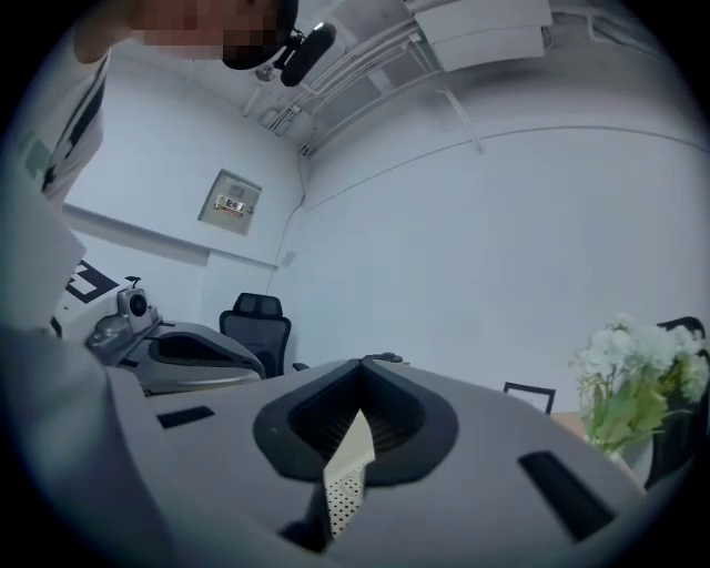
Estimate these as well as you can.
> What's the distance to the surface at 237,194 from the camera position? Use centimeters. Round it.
123 centimeters, roughly.
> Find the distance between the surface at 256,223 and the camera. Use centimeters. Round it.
It's about 138 centimeters away.
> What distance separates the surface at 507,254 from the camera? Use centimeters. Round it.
Somewhere near 54 centimeters.
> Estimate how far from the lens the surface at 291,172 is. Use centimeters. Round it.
Its depth is about 161 centimeters.
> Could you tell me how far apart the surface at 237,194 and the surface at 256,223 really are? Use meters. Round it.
Close to 0.32 meters.
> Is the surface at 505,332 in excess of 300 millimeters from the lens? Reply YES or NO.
YES
